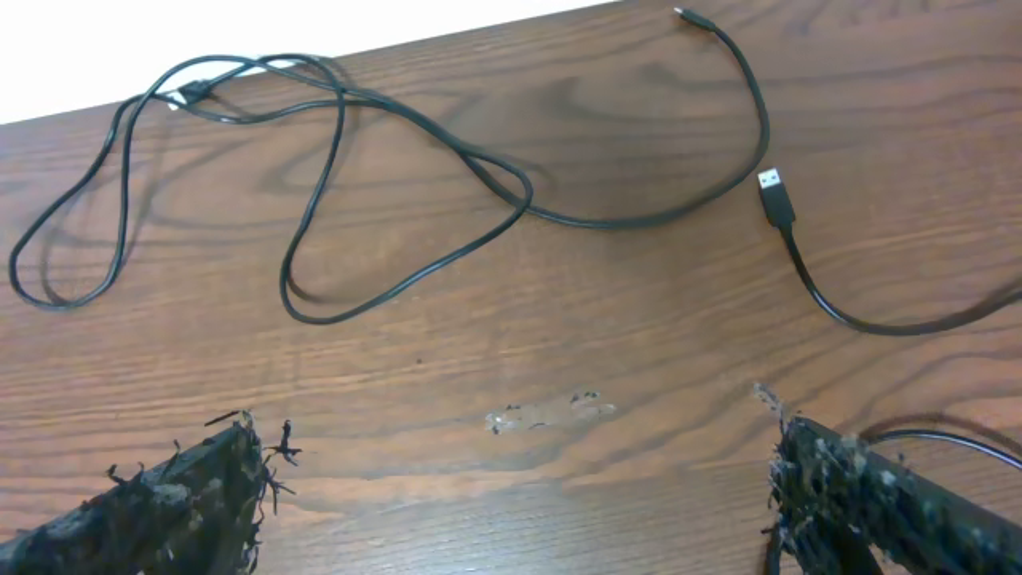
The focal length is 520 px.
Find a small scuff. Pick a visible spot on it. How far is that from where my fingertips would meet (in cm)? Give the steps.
Where the fingertips would meet: pixel (505, 475), depth ≈ 9.5 cm
Small scuff: pixel (550, 411), depth ≈ 32.8 cm
Forward = object depth - fingertip depth = 32.8 - 9.5 = 23.3 cm
Right of the fingertips ≈ 2.8 cm
Down from the fingertips ≈ 4.5 cm
Distance = sqrt(forward^2 + right^2 + down^2) = sqrt(23.3^2 + 2.8^2 + 4.5^2) = 23.9 cm
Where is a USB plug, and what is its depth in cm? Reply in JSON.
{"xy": [773, 190], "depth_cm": 34.1}
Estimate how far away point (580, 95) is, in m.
0.388
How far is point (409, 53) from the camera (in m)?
0.415
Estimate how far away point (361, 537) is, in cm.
32.1
